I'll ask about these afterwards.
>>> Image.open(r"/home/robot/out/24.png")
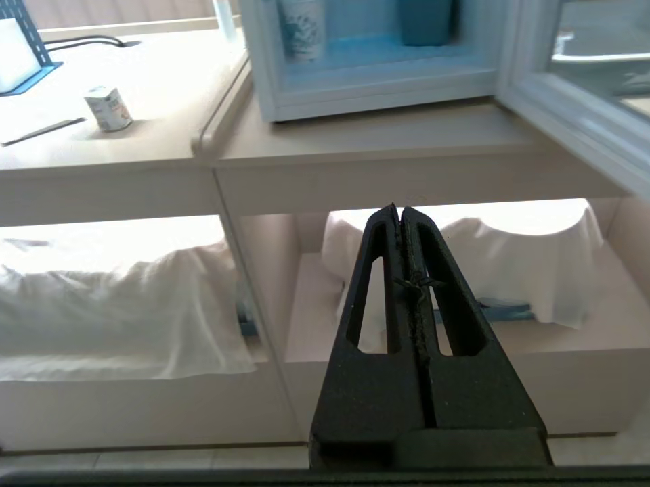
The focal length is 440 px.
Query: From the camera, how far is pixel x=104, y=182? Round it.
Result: 0.65 m.
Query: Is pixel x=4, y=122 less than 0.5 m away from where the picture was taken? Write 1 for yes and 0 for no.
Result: 0
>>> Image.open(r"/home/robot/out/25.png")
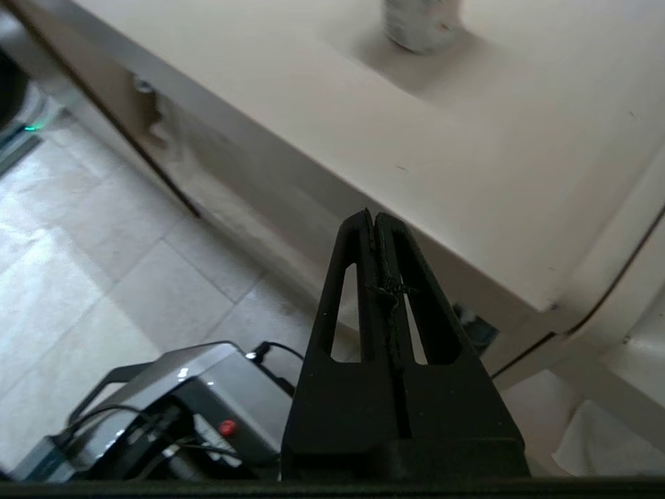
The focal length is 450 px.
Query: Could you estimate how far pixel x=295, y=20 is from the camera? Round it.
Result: 0.33 m.
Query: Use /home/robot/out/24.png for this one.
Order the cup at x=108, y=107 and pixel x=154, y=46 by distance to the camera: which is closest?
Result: The cup at x=108, y=107.
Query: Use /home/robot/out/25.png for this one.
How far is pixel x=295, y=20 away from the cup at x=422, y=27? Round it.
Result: 0.11 m.
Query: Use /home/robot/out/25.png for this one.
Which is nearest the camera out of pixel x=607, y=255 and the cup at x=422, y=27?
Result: Pixel x=607, y=255.
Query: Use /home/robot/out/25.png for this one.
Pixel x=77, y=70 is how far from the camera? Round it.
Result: 0.77 m.
